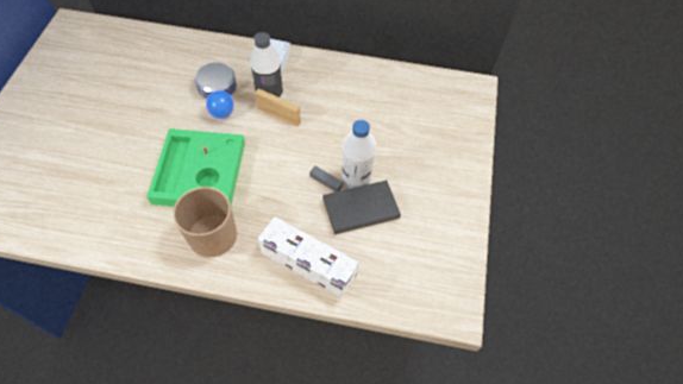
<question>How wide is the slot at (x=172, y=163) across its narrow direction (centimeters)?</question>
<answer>4.0</answer>
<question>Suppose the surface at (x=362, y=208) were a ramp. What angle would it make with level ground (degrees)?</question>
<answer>0</answer>
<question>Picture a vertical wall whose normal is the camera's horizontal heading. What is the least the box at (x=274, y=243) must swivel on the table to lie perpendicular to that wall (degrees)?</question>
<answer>62</answer>
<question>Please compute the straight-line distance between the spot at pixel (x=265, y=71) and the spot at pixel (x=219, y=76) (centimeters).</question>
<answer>13.2</answer>
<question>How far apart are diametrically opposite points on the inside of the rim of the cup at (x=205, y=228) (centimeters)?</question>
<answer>8.8</answer>
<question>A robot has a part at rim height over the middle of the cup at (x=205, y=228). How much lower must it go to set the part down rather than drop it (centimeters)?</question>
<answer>8.5</answer>
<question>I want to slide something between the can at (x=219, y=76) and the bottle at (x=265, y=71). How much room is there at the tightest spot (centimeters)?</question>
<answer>4.5</answer>
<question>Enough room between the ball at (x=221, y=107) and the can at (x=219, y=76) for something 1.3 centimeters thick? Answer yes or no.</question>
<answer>no</answer>
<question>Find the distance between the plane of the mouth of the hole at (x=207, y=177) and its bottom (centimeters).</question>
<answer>2.6</answer>
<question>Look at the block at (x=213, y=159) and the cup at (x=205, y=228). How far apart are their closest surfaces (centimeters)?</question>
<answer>0.7</answer>
